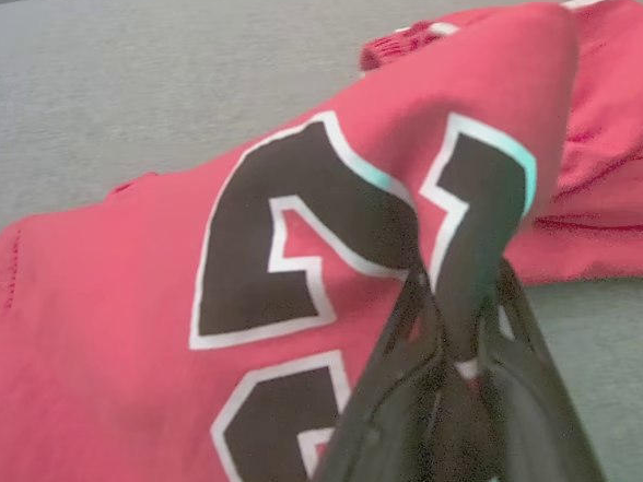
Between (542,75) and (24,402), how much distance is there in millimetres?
169

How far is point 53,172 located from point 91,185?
0.021 m

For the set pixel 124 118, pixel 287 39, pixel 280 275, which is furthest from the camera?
pixel 287 39

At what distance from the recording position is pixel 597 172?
0.610 ft

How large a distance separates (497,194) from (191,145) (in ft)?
0.693

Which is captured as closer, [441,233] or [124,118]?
[441,233]

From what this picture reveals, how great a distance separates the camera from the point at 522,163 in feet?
0.260

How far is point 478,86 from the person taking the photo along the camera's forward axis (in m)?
0.081

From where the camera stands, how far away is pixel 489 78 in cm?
8.1

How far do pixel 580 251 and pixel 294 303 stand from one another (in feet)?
0.444

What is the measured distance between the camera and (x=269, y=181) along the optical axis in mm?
105

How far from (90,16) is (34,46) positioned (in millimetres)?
39

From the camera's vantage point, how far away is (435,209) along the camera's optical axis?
83mm

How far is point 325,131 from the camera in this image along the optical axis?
0.318ft

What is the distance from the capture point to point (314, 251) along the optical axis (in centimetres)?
10.0

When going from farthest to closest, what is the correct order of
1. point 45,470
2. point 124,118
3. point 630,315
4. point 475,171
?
point 124,118 > point 630,315 > point 45,470 > point 475,171

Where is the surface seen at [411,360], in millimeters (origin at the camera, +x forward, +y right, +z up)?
(76, 13, -17)

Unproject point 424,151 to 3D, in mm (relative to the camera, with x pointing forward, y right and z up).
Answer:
(86, 16, 15)

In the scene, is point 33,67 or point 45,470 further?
point 33,67

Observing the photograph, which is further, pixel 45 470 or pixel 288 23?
pixel 288 23

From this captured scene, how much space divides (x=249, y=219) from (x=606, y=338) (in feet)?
0.494

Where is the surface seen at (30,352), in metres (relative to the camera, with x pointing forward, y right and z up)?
(0.185, -0.085, -0.033)

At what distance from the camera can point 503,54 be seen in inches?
3.21
